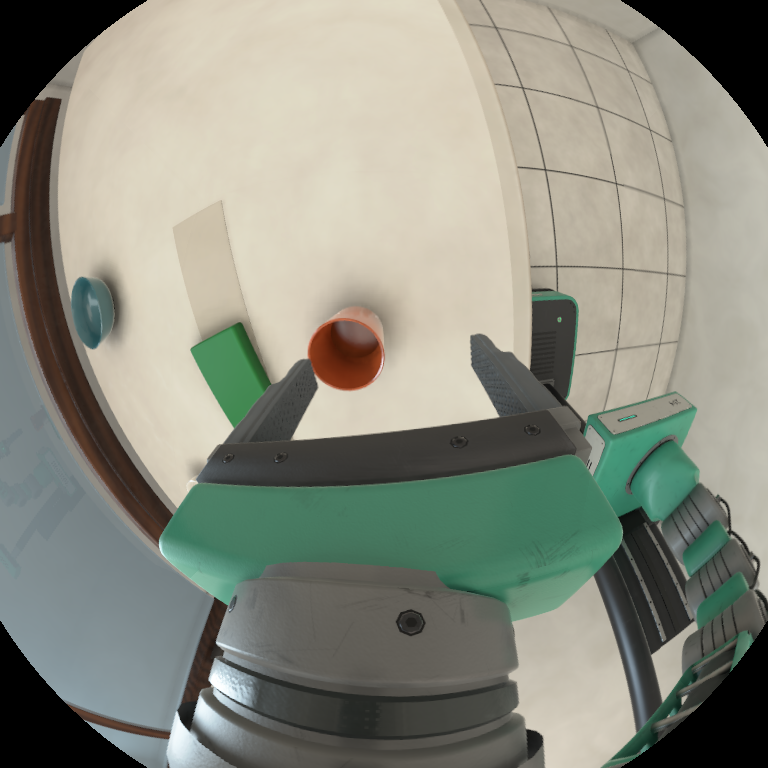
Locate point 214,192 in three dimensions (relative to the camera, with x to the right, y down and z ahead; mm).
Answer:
(-233, -263, 256)

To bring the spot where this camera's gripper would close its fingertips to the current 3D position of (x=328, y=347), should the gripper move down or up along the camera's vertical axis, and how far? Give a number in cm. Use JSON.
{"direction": "up", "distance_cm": 3.0}

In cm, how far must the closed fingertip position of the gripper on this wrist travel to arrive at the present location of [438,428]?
11.5

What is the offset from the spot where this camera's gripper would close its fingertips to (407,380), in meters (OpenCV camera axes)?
(0.028, 0.010, 0.193)

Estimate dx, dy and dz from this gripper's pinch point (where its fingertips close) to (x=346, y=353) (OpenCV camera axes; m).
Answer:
(-0.054, -0.025, 0.168)

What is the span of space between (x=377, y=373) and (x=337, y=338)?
3.79 inches

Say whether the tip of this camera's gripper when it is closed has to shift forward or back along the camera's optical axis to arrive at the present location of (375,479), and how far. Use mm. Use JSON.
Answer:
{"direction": "back", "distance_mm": 124}

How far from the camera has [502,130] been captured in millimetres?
211

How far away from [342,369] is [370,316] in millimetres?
72

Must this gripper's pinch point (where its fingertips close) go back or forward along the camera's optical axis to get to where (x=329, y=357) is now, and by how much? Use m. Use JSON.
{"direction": "forward", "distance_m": 0.138}

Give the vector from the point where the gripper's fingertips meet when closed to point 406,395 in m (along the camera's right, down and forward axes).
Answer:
(0.028, 0.032, 0.204)

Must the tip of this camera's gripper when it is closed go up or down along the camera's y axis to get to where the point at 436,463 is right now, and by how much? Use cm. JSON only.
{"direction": "down", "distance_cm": 3.4}

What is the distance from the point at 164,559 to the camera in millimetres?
946

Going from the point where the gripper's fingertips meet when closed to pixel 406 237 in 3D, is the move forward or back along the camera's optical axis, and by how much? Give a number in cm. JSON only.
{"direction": "forward", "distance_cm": 10.5}

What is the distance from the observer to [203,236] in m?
0.284

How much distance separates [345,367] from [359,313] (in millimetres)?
73

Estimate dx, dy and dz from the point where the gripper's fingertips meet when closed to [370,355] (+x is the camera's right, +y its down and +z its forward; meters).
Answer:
(-0.022, -0.021, 0.162)

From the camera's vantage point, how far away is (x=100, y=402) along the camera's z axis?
2.633ft

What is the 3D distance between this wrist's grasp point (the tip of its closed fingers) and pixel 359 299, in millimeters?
173

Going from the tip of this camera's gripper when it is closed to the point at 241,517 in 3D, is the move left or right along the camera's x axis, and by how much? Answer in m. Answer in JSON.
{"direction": "left", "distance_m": 0.038}
